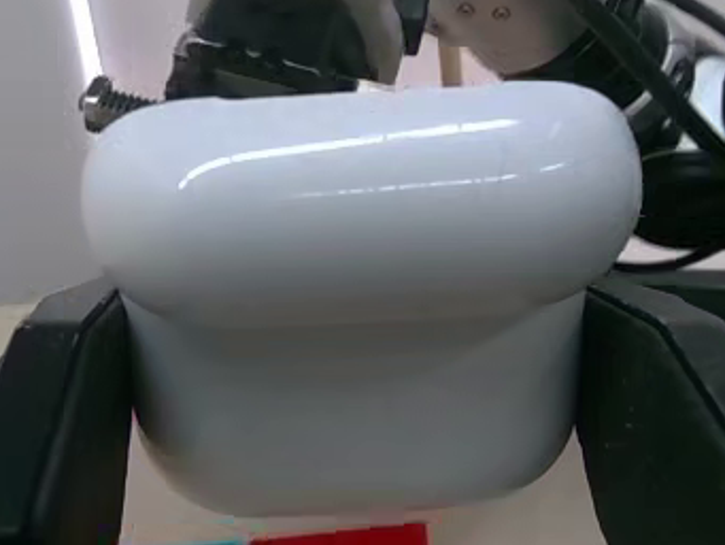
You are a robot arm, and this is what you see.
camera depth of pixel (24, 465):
63 mm
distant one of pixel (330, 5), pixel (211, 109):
pixel (330, 5)
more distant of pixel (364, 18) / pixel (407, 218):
pixel (364, 18)
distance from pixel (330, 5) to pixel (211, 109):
147 mm
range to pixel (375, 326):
86 mm
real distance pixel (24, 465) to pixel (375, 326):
37 mm
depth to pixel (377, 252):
76 mm
